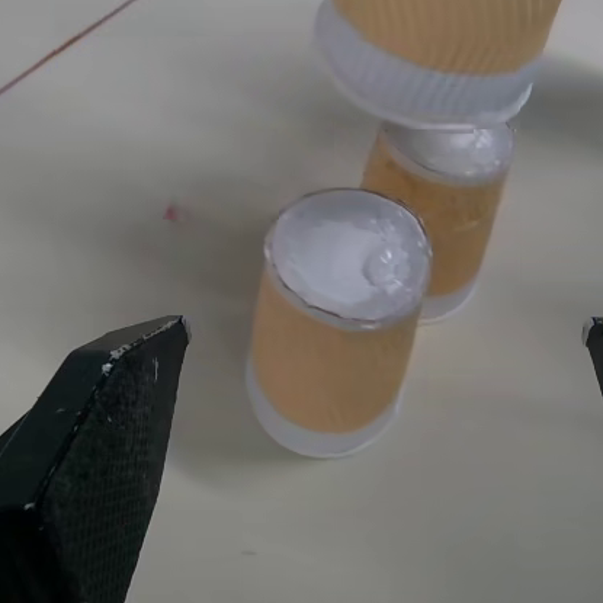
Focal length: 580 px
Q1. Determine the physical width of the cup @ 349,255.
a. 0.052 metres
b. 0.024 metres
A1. a. 0.052 metres

